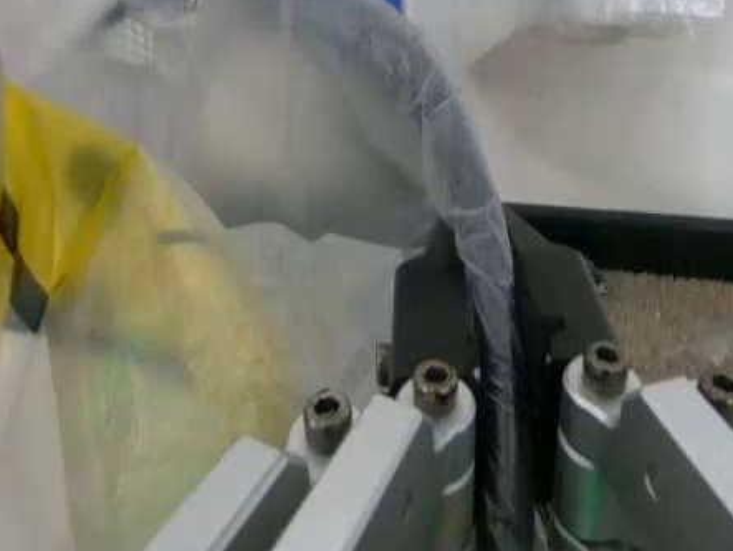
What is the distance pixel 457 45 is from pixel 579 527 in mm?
255

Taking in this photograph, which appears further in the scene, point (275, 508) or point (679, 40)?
point (679, 40)

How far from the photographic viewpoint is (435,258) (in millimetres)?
110

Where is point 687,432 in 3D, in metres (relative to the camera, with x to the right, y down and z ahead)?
(0.042, 0.015, 0.066)

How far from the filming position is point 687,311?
44.3cm

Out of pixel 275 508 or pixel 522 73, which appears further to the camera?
pixel 522 73

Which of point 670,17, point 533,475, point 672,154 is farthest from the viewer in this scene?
point 672,154

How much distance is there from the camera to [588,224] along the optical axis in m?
0.468

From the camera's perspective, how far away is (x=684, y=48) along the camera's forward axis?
14.42 inches

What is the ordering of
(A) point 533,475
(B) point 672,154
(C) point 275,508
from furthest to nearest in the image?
(B) point 672,154, (A) point 533,475, (C) point 275,508

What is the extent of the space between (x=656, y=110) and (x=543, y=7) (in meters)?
0.122

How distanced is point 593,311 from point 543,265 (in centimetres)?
1.3

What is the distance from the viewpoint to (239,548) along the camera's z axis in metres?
0.069

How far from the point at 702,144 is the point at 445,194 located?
1.286 ft

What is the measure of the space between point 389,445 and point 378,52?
0.074 metres

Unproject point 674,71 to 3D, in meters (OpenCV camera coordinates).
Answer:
(0.233, -0.115, 0.377)

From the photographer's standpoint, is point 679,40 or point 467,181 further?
point 679,40

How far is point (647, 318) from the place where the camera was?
447 mm

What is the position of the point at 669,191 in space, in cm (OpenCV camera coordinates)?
(25.9, -5.3, 43.1)

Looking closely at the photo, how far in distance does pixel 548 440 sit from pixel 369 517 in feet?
0.136

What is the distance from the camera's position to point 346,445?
7.2cm

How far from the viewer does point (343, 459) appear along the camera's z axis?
0.070 metres

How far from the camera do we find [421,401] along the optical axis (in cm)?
8.2
